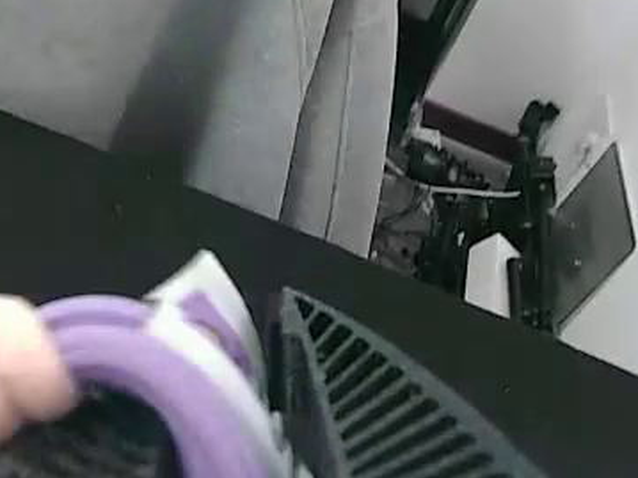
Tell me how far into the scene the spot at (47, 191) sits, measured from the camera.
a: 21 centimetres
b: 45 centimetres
b: 45 centimetres
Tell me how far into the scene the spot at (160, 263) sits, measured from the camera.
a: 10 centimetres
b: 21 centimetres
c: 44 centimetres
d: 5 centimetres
c: 44 centimetres
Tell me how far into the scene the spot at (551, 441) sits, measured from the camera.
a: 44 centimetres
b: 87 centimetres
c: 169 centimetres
a: 44 centimetres
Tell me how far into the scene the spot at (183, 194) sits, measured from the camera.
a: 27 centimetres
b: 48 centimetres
b: 48 centimetres
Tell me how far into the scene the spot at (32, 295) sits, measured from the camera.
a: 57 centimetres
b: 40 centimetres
b: 40 centimetres
